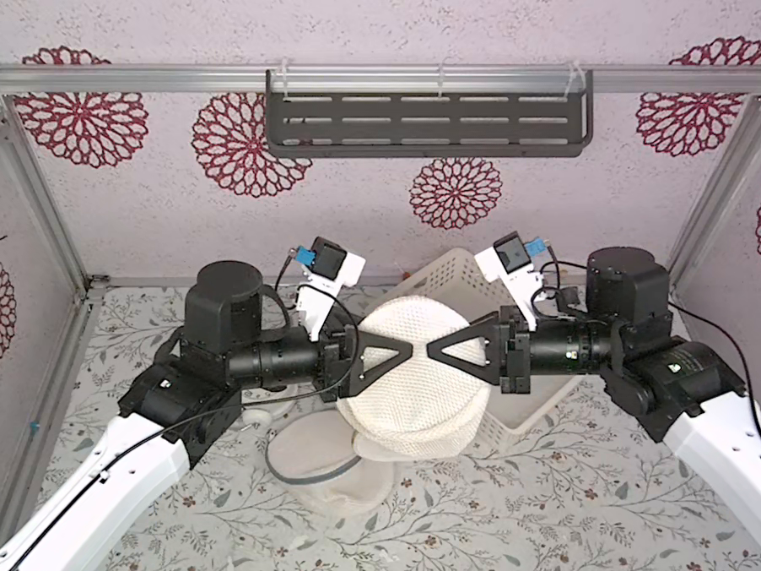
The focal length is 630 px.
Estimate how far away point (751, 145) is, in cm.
101.9
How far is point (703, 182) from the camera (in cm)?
111.9
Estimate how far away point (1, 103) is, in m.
0.956
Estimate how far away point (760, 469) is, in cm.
47.0
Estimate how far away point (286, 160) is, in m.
1.090
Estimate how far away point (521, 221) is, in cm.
120.1
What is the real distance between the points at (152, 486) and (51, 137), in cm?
77.9
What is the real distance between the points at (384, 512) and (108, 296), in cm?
68.7
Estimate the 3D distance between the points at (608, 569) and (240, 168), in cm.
86.3
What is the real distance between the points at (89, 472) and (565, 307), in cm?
44.2
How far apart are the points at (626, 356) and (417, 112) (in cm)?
56.2
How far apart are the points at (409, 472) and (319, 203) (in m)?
0.514
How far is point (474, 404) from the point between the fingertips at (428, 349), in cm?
7.5
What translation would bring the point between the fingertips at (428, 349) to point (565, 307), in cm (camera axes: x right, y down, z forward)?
12.4, -4.1, -5.6
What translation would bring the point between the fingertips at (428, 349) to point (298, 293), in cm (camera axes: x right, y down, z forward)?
-13.1, -5.4, -6.1
